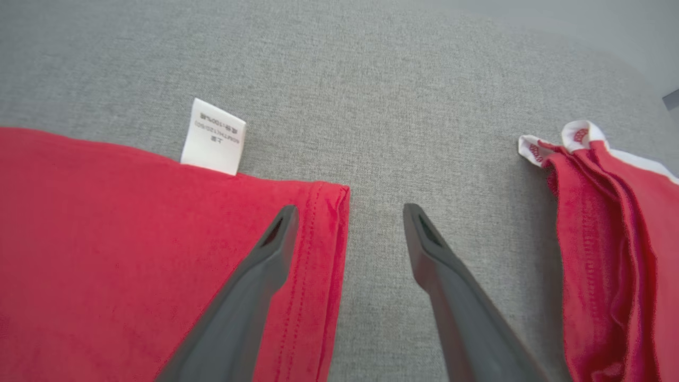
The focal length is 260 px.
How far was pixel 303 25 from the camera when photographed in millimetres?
189

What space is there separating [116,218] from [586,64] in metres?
0.369

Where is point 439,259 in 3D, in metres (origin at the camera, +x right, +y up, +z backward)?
(0.030, -0.021, -0.078)

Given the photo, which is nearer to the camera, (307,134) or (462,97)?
(307,134)

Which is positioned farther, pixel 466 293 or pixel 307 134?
pixel 307 134

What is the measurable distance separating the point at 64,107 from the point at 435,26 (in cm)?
25.9

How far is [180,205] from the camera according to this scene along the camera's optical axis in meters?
0.130

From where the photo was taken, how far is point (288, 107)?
15.9 cm

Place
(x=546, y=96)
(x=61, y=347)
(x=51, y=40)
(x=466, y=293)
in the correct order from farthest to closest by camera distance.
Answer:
(x=546, y=96), (x=51, y=40), (x=61, y=347), (x=466, y=293)

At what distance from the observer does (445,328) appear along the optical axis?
0.227 feet

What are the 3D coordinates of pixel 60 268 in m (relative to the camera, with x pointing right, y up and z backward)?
(-0.128, -0.036, -0.115)

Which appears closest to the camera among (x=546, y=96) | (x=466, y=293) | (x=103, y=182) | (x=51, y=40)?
(x=466, y=293)

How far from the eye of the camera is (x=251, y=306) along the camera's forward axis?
66 millimetres

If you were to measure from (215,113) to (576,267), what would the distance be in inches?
7.34

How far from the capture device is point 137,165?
0.436ft

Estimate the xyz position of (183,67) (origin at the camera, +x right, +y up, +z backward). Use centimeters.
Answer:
(-9.5, 7.6, -15.9)

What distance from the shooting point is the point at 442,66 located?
0.626ft

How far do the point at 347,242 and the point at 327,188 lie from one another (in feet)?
0.101

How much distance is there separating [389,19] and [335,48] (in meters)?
0.062

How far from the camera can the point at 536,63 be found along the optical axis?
0.211m

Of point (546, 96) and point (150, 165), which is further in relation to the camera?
point (546, 96)

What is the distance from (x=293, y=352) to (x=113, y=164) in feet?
0.426

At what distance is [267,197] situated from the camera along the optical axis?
0.447 ft
